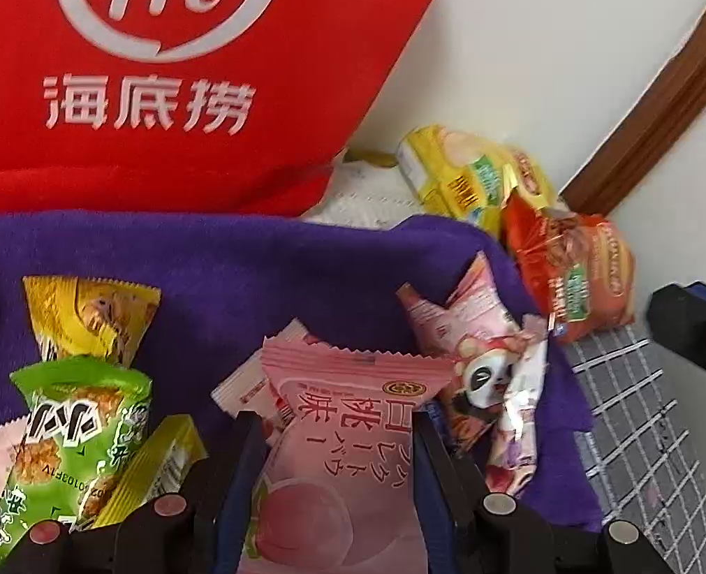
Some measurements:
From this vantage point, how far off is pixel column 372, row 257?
9.9 inches
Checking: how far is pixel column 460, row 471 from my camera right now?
3.4 inches
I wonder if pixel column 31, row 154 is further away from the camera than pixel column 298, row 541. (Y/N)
Y
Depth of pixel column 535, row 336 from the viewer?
7.5 inches
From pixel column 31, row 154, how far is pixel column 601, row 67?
20.8 inches
